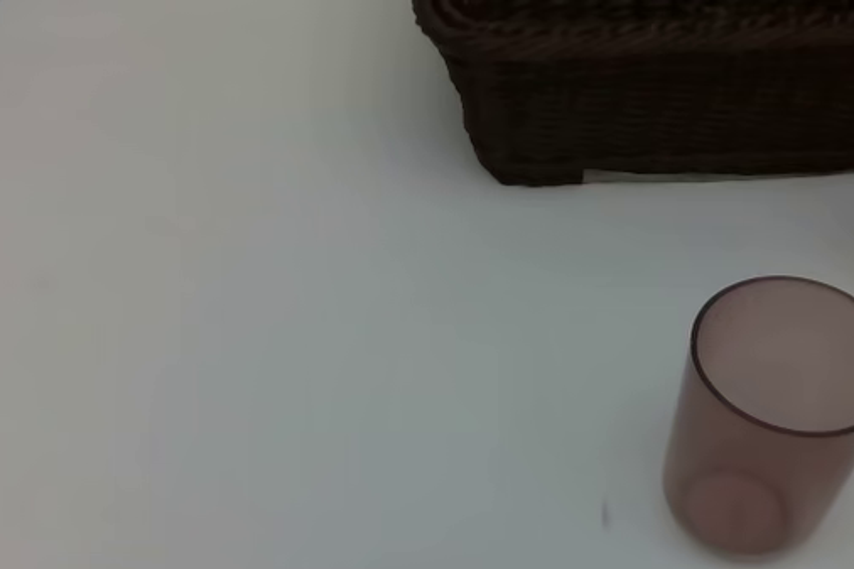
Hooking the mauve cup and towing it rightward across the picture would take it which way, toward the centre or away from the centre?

Away from the centre

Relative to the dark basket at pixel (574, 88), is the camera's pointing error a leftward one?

Yes

